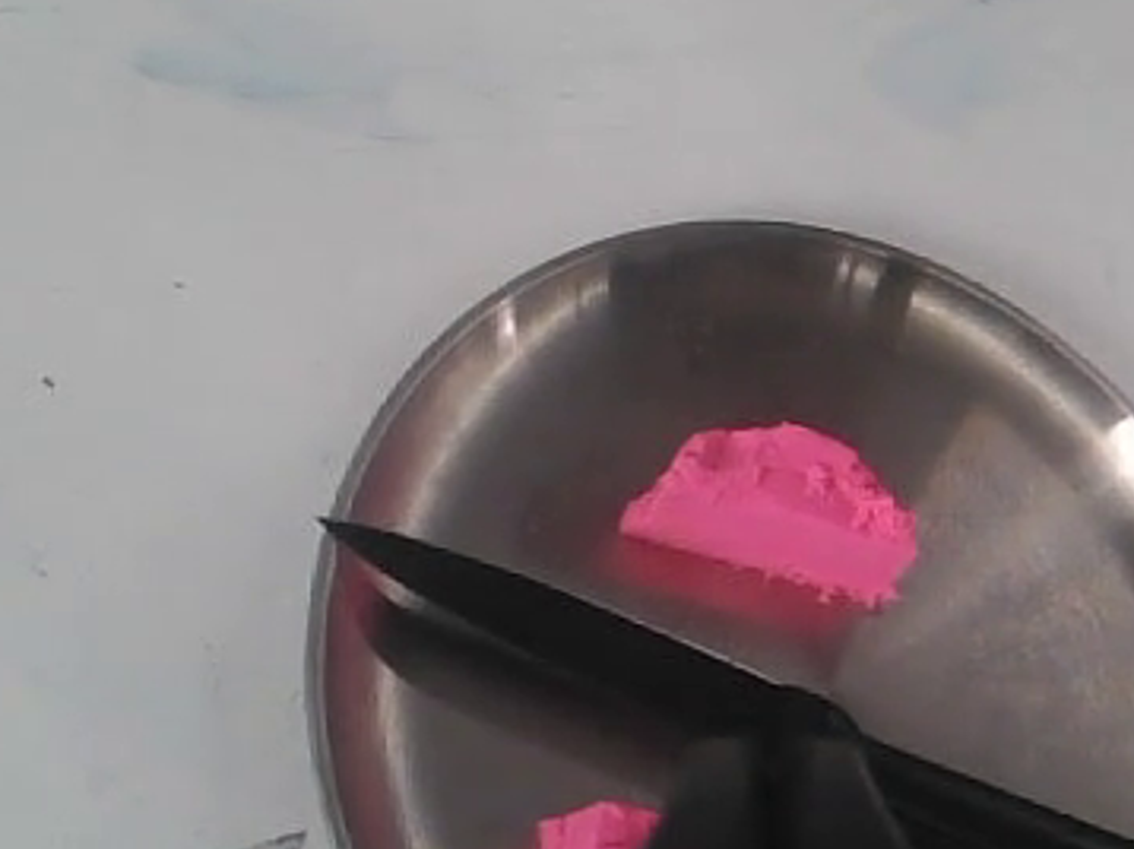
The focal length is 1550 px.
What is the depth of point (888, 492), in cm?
39.1
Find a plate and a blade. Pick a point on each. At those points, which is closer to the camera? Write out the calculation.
Plate: at (1069, 651), depth ≈ 42.2 cm
Blade: at (549, 622), depth ≈ 37.0 cm
Comparison: 37.0 < 42.2
Answer: blade
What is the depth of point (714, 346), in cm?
42.9
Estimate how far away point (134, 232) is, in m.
0.399
